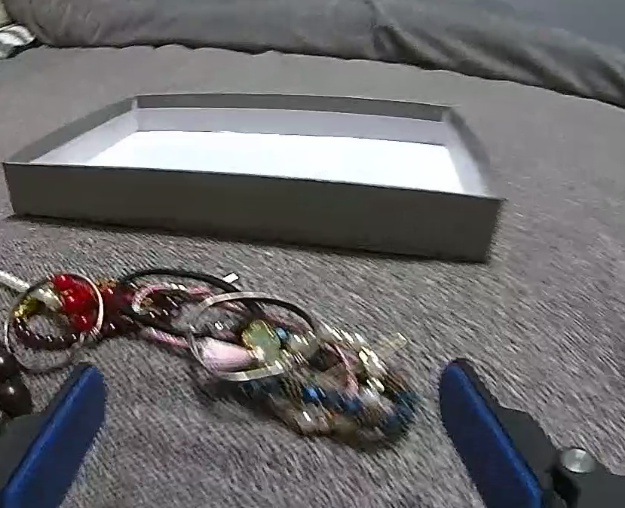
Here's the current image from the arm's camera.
(1) Check whether the camera can see a grey box. (Y/N)
Solution: Y
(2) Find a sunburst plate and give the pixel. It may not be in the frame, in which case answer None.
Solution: None
